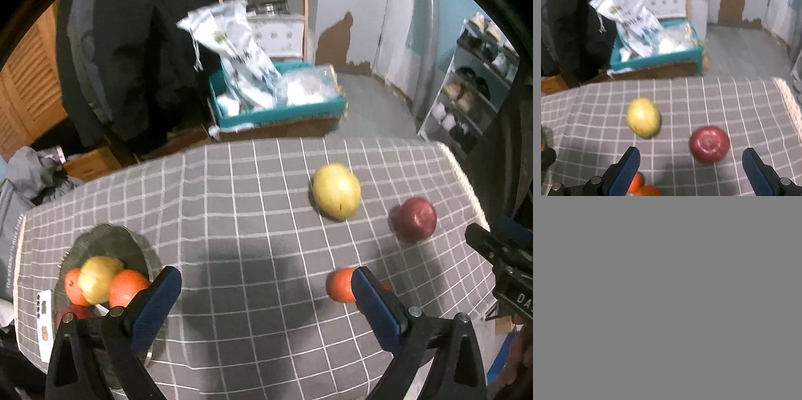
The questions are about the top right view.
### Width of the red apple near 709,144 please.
0.070 m, roughly.

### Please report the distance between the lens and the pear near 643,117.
Somewhere near 0.276 m.

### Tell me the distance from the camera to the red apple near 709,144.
Maybe 0.247 m.

